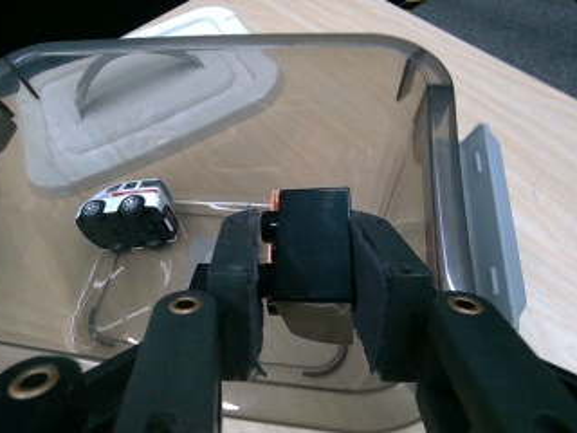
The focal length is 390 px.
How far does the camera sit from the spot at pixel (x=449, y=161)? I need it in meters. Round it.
around 0.14 meters
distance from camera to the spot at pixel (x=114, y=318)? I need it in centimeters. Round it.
around 26 centimeters
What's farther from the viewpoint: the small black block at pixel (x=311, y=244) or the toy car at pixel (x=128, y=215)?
the toy car
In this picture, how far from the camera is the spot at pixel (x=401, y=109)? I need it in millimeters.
around 187 millimeters
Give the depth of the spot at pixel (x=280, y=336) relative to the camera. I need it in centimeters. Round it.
around 24 centimeters
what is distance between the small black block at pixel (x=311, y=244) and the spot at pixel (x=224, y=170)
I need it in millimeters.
around 230 millimeters
